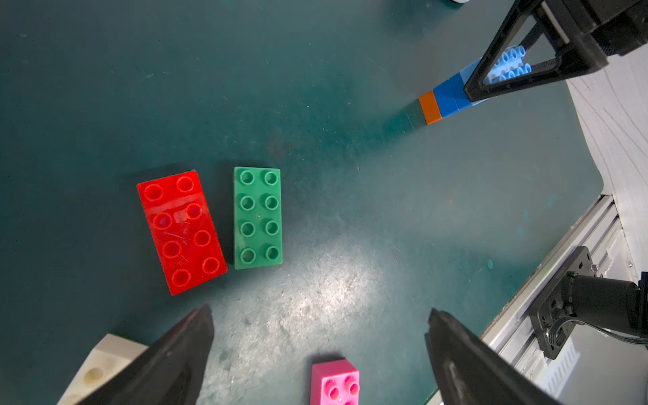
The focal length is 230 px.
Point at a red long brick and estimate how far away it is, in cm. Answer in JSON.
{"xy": [182, 232], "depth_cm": 13.6}
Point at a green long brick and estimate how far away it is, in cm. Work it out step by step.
Pixel: (258, 217)
Endpoints: (257, 168), (258, 267)
Apparent span = sqrt((258 - 257)^2 + (267 - 168)^2) = 99 px
Real span ≈ 6.2 cm
Distance from the camera = focal length * real span / apparent span = 230 * 6.2 / 99 = 14.4 cm
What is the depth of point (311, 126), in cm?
19.7
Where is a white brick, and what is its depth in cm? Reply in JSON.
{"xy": [102, 364], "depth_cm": 11.3}
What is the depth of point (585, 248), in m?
0.364
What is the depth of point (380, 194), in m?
0.219
